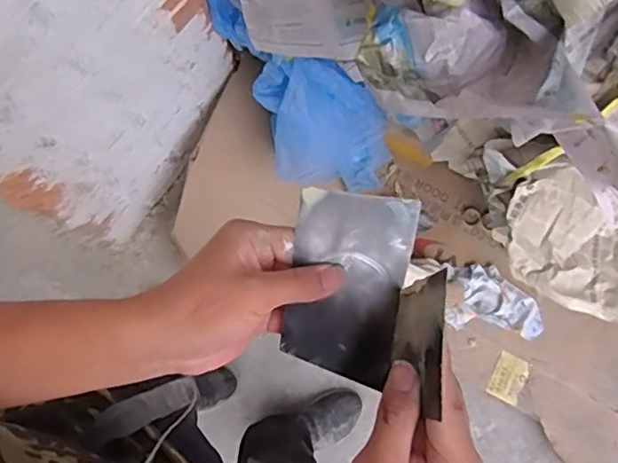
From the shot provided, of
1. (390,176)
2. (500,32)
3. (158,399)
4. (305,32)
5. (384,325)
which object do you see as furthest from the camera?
(390,176)

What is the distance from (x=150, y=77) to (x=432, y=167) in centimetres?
64.7

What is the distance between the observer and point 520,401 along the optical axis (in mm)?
1303

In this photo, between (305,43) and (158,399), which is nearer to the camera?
(158,399)

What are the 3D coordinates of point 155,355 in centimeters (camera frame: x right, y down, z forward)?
(-9.0, 7.3, 34.9)

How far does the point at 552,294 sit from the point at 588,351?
34.7 centimetres

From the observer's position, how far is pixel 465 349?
1316 mm

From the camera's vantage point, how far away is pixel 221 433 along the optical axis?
4.372ft

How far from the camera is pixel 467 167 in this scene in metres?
1.303

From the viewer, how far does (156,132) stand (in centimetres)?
116.3

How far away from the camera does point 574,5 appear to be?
785 millimetres

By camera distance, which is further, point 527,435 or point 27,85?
point 527,435

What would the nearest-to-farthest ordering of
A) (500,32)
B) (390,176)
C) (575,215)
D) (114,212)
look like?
(500,32) < (575,215) < (114,212) < (390,176)

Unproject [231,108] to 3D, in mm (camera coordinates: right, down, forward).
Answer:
(-166, -262, 1262)

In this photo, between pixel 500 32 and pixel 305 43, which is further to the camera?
pixel 305 43

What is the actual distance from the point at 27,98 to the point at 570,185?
86.1 cm

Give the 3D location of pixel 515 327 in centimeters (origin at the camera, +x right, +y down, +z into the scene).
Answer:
(45.5, 21.3, 130.5)

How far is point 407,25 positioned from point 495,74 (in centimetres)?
14.8

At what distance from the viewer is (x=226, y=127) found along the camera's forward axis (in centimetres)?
127.4

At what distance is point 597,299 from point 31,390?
3.087ft

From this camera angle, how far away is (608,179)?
0.731 meters

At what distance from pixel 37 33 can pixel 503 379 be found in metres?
1.103

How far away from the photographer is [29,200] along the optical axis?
96.7 centimetres
